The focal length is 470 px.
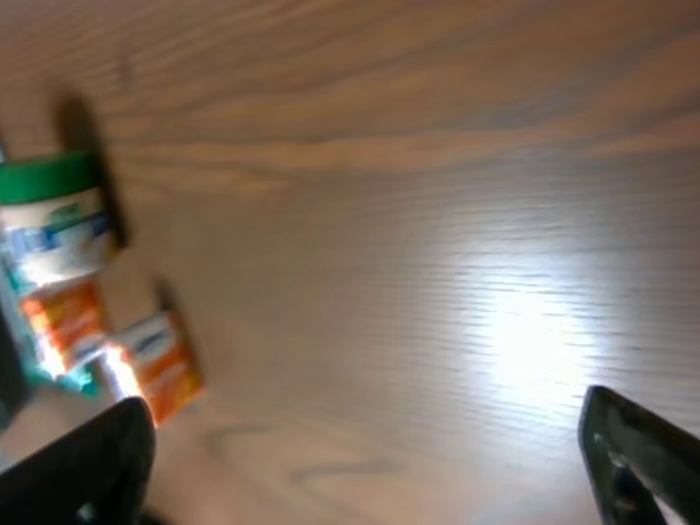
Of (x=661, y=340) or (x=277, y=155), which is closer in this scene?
(x=661, y=340)

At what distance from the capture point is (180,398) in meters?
0.369

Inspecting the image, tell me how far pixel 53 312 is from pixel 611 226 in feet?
1.365

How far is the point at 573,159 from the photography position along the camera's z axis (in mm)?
174

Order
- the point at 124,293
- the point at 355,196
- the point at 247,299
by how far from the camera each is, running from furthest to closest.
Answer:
the point at 124,293 → the point at 247,299 → the point at 355,196

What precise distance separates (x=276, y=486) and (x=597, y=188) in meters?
0.335

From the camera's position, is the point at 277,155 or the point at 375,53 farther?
the point at 277,155

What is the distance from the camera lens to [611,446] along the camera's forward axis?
0.271ft

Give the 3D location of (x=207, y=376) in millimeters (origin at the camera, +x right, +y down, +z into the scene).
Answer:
(-113, 91, 379)

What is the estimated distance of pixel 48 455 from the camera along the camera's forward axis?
6.9 centimetres

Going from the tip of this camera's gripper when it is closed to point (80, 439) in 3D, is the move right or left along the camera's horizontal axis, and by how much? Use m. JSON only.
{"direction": "left", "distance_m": 0.043}

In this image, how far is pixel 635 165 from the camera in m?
0.163

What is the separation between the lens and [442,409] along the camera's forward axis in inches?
10.05

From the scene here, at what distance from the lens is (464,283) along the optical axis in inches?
8.61

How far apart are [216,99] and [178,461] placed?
37.2 cm

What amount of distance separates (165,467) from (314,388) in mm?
287

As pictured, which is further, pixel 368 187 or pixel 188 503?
pixel 188 503

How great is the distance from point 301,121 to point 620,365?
182mm

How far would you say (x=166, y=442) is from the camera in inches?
18.60

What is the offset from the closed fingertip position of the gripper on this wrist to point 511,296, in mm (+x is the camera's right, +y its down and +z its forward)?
(70, -19, 114)

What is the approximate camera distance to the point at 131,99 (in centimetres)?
29.9

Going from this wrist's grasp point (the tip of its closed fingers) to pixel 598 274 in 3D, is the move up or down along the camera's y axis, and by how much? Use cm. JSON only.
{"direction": "up", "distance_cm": 3.0}

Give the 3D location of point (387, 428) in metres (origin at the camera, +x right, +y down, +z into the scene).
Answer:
(0.023, 0.100, 0.286)

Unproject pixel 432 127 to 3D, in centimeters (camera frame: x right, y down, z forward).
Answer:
(3.5, -5.7, 19.9)

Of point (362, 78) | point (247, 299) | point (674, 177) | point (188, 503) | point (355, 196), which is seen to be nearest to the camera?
point (674, 177)

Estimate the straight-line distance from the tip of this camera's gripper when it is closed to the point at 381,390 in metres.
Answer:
0.186

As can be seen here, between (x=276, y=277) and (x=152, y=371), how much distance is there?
13.6 centimetres
